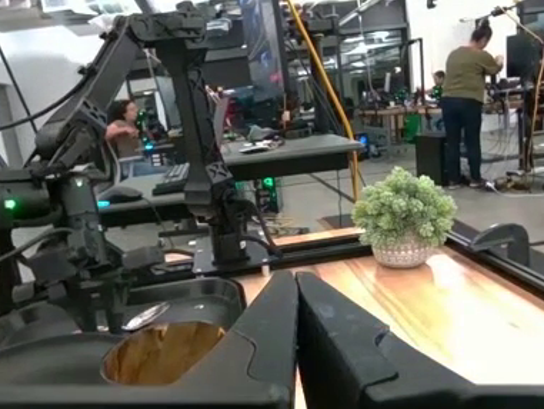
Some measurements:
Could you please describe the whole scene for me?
A black robot arm and dark gripper fingers are seen over a shiny wooden tabletop, with black dishes at the left and a leafy plant in a pale pot. Behind them is a busy workspace with desks, screens and cables. One person is sitting at the left and another is standing at the right.
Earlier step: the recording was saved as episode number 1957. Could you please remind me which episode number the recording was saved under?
Episode 1957
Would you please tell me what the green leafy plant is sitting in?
The plant is in a pale, textured round pot.
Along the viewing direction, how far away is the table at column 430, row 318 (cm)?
~53.2 centimeters
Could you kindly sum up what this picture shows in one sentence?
It shows a robot workstation with a wooden surface in a large room where people are working at desks in the background.
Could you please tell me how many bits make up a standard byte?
Eight bits
